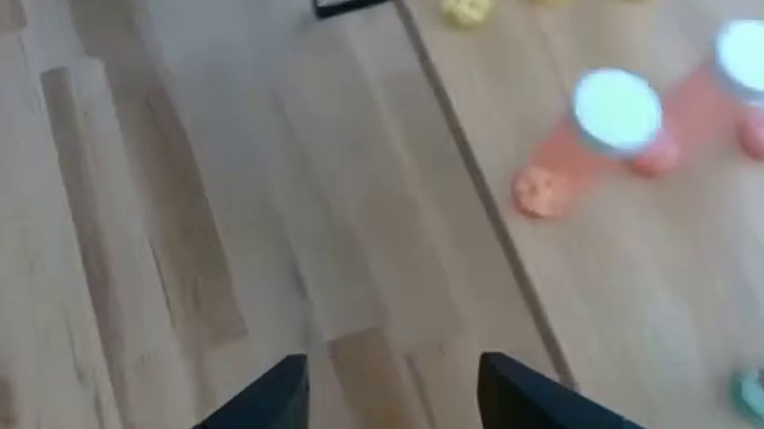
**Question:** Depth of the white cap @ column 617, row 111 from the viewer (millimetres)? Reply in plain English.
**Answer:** From the lens, the white cap @ column 617, row 111 is about 157 mm away.

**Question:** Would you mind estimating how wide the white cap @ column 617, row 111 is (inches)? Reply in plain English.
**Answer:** The span of the white cap @ column 617, row 111 from edge to edge is 1 in.

